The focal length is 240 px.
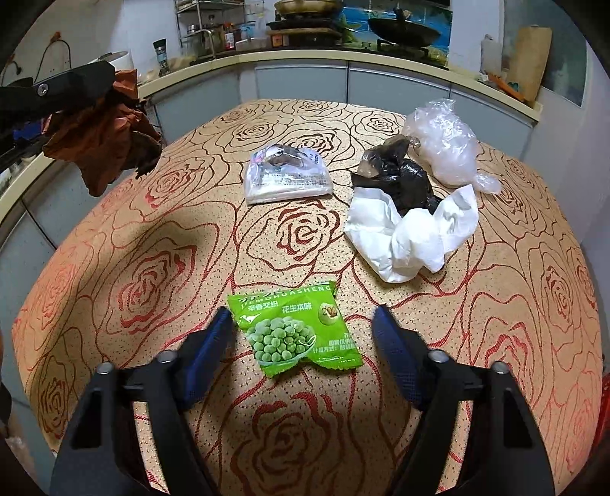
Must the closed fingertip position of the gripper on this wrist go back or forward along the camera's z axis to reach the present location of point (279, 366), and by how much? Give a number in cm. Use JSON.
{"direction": "back", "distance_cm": 3.3}

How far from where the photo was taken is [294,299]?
10.8 cm

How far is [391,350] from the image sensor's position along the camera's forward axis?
0.090 meters

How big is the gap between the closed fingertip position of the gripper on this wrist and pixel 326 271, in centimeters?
3.4

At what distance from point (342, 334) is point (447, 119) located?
0.762 ft

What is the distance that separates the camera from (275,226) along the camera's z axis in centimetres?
17.7

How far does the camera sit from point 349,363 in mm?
100

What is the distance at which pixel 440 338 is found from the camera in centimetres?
11.5

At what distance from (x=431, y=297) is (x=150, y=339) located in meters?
0.181

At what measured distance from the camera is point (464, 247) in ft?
0.516

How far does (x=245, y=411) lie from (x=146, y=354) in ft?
0.238

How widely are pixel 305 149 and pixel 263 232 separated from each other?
9.0 cm

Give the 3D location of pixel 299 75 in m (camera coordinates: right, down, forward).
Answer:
(-0.014, -0.638, 0.683)

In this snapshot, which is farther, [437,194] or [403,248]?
[437,194]

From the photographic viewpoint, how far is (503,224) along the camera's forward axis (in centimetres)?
17.3

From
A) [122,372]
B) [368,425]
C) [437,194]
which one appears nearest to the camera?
[122,372]

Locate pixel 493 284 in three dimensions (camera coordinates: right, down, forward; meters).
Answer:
(0.145, 0.026, 0.133)

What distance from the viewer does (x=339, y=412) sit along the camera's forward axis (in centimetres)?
9.5

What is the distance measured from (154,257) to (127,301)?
0.043m

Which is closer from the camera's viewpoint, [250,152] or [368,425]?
[368,425]

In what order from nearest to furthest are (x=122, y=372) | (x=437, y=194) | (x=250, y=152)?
(x=122, y=372) → (x=437, y=194) → (x=250, y=152)

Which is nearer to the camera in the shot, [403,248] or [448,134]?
[403,248]

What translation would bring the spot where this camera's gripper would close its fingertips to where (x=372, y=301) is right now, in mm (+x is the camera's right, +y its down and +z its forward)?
(40, -6, 5)

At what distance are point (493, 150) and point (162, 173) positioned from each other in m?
0.531

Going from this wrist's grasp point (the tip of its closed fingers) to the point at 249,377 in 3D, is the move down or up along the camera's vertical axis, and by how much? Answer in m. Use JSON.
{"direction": "down", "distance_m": 0.030}

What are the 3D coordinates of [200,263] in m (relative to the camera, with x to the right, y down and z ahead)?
(-0.073, 0.009, 0.157)

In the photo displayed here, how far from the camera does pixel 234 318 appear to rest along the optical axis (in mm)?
111
